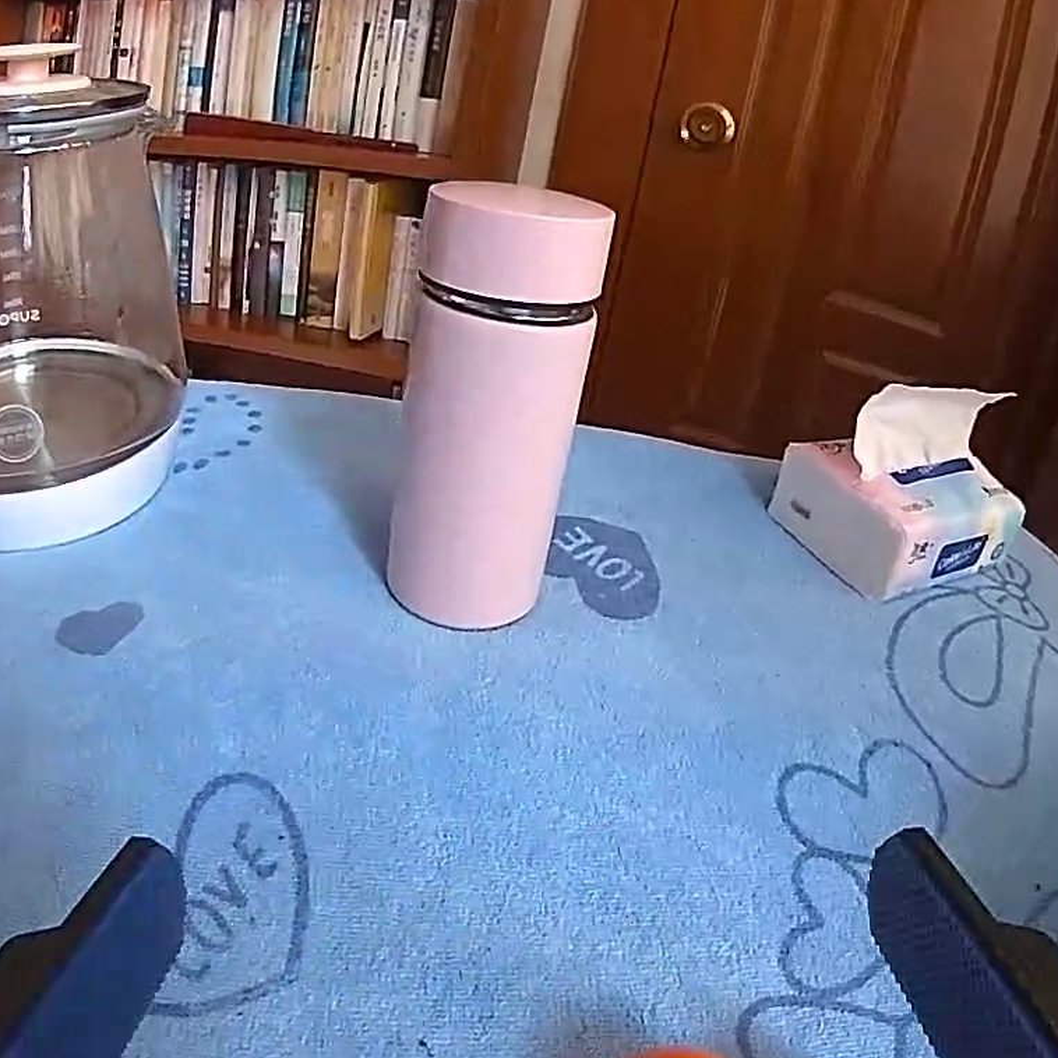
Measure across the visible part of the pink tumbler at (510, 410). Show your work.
Physical span ~ 6.2 cm
Opposite edges: (404, 391), (576, 422)
Span in pixels = sqrt((576 - 404)**2 + (422 - 391)**2) = 175 px
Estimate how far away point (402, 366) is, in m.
1.07
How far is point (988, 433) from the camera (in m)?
1.14
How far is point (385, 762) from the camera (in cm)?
26.8
